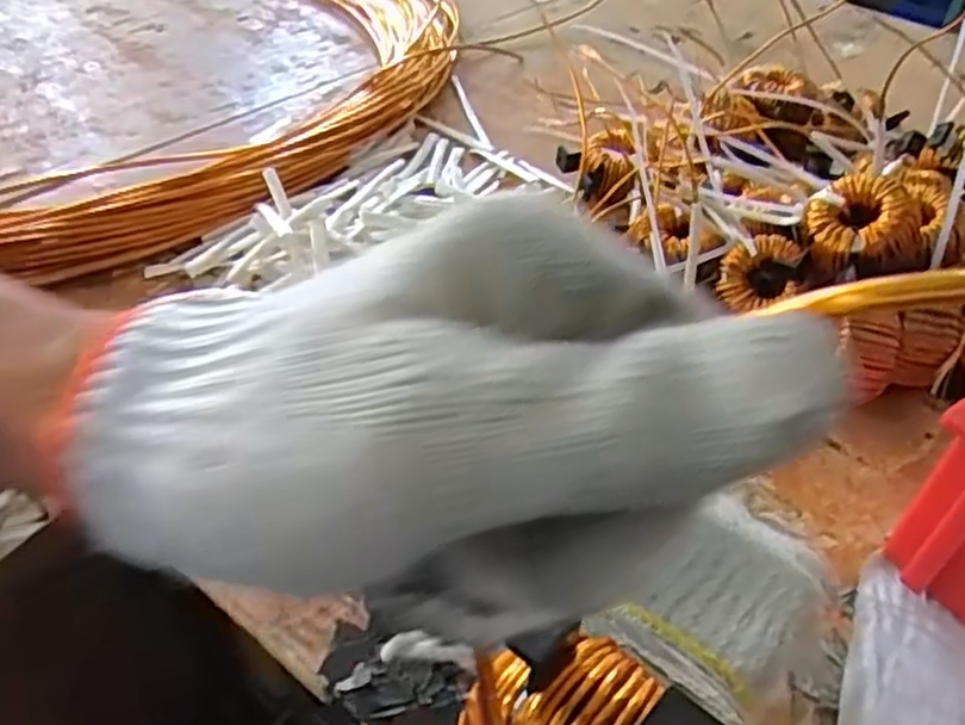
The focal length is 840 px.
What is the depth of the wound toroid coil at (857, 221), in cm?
56.9
